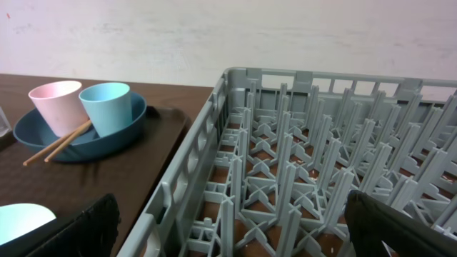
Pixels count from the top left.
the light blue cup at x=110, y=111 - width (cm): 7
